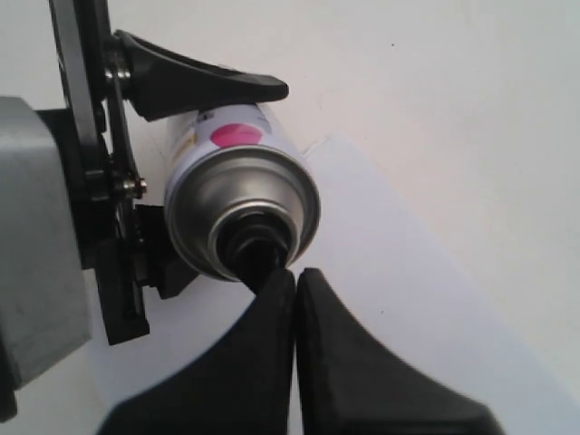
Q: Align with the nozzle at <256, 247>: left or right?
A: left
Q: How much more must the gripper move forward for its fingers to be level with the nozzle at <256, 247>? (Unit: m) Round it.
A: 0.03 metres
